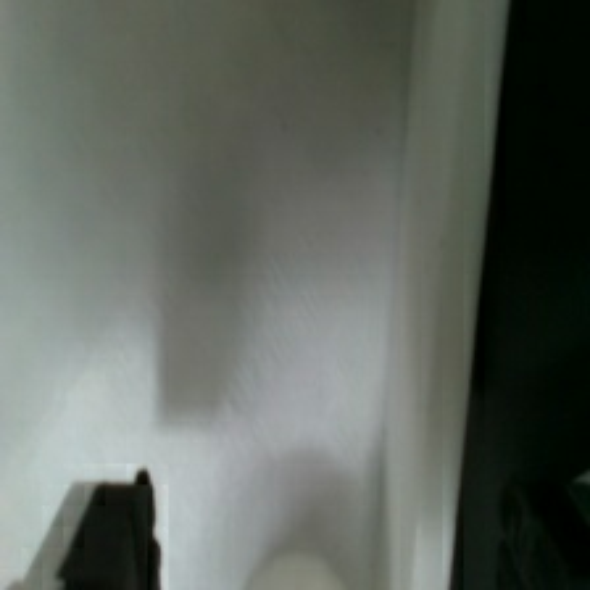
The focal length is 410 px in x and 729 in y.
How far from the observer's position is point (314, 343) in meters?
0.095

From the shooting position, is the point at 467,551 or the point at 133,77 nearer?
the point at 133,77

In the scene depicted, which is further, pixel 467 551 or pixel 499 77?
pixel 467 551

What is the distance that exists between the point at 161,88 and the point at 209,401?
40 mm

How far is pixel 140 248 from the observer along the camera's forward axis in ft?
0.298

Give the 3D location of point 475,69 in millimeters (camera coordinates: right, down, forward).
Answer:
(37, -26, 87)

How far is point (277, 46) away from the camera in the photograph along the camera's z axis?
0.085 m

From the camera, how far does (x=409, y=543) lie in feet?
0.346

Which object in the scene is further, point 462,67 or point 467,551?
point 467,551

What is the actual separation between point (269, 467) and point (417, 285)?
4.2 centimetres

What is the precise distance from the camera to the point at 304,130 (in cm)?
8.8

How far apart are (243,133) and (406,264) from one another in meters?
0.039

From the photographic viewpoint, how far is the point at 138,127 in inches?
3.40

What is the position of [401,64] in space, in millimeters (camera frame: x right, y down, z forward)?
(21, -26, 86)

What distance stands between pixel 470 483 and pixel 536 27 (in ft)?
0.198

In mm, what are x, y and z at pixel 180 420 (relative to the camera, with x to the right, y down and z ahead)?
(-28, 17, 98)

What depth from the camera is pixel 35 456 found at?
0.099 metres

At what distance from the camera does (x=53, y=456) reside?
0.099m

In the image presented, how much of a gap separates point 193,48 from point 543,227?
79 mm

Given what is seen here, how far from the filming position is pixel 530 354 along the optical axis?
98 millimetres
